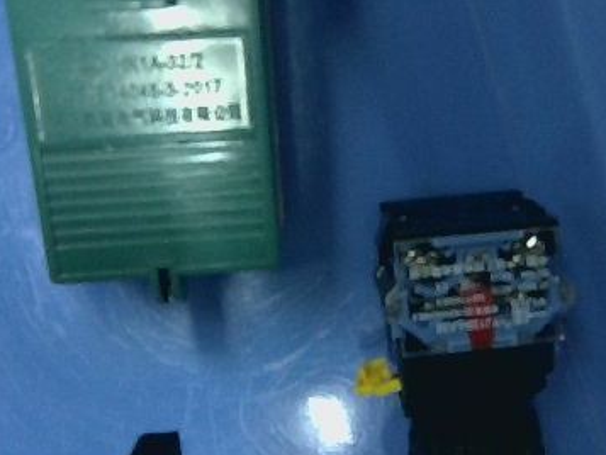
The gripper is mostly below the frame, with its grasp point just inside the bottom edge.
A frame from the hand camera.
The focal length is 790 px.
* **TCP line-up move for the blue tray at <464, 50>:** 1.1 centimeters to the right, 8.0 centimeters up
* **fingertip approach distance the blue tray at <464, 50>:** 1.8 centimeters
